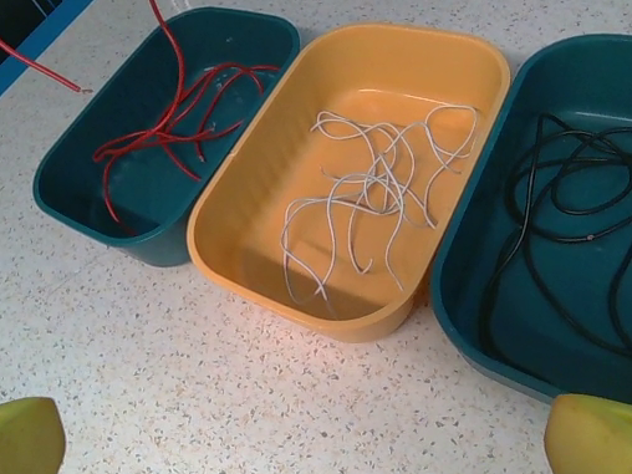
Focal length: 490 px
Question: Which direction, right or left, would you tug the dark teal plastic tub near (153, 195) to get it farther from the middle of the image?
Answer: left

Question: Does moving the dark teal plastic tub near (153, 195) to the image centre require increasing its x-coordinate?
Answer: yes

